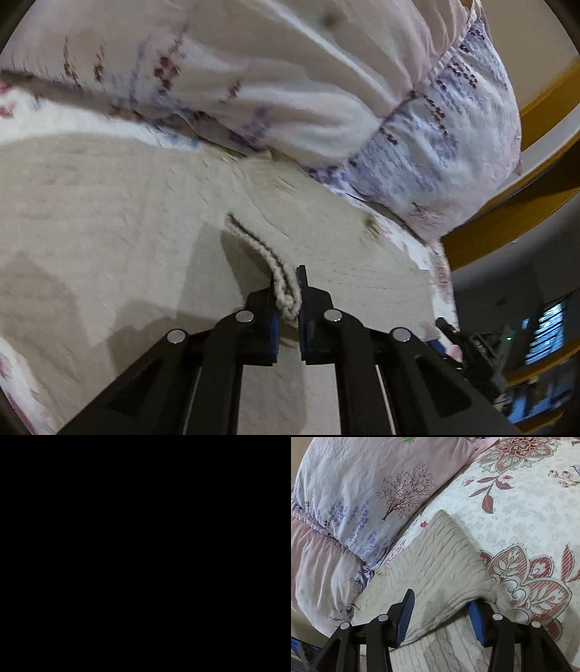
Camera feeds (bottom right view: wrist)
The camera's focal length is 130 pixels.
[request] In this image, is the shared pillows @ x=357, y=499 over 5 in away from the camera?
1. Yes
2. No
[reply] 1
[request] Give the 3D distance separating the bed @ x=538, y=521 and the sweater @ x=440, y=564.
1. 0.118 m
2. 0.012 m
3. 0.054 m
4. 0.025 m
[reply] 1
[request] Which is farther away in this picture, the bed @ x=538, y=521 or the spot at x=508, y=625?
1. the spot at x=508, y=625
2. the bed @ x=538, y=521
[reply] 2
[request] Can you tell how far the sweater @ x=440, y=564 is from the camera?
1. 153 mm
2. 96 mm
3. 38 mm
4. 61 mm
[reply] 1
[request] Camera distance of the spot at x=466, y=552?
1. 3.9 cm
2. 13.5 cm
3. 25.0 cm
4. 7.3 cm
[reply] 2
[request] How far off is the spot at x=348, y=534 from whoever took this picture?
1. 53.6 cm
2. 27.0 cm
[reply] 2
